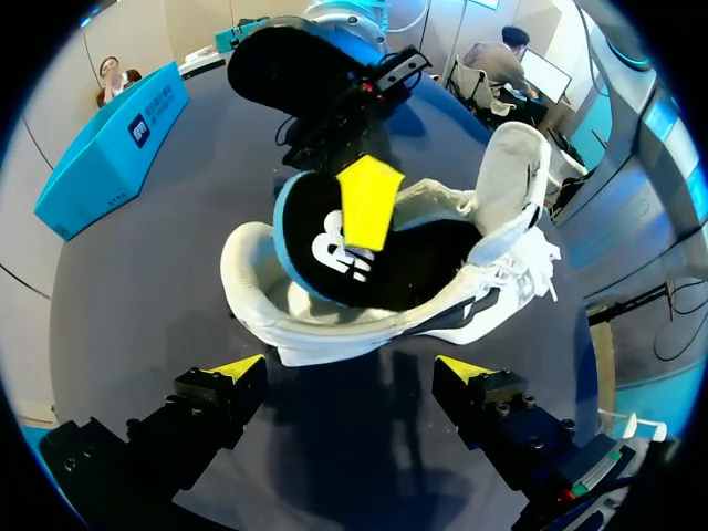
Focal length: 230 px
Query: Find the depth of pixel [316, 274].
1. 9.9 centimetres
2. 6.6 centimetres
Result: 1.
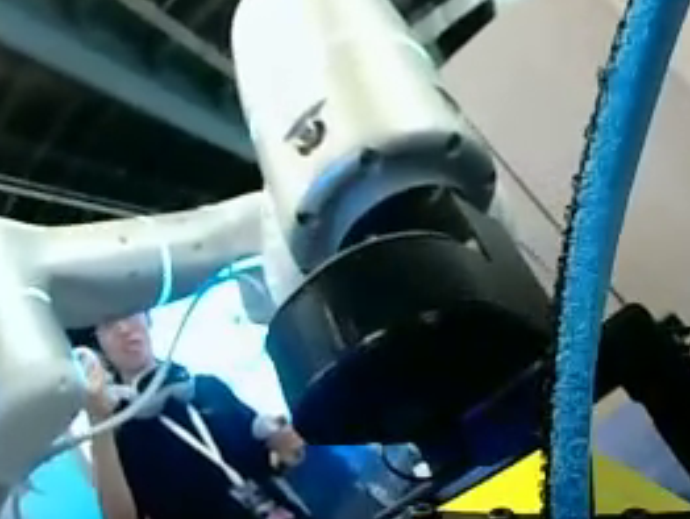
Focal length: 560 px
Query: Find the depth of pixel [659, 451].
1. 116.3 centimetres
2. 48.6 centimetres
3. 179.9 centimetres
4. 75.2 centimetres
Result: 2.
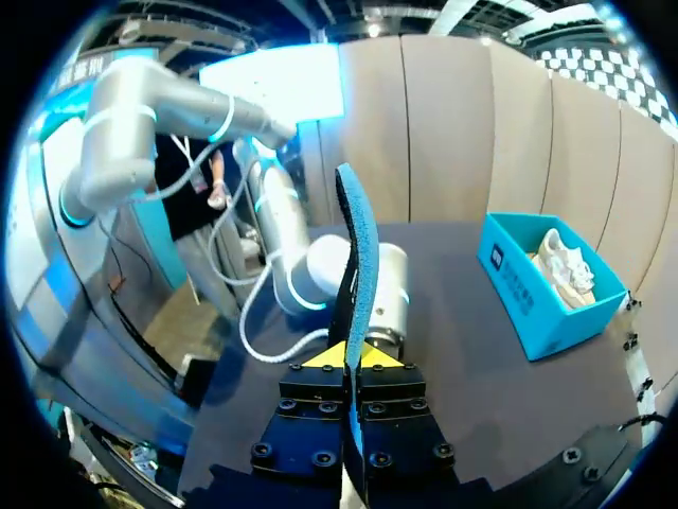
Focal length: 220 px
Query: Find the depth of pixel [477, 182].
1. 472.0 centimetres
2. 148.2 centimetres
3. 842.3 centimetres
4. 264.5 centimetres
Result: 2.
